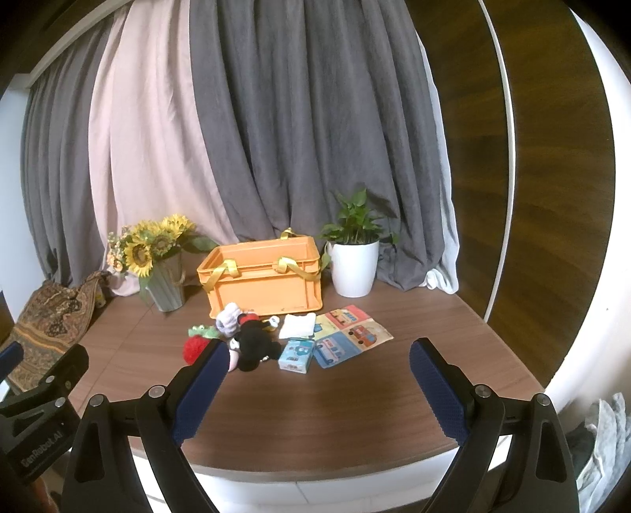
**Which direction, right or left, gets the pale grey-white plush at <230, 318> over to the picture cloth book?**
right

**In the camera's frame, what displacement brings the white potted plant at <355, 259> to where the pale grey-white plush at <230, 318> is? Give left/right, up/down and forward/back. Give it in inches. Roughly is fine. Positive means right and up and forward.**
-11, -5, -5

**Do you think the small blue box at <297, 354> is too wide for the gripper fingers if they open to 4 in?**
Nope.

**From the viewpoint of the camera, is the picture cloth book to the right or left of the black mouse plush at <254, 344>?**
right

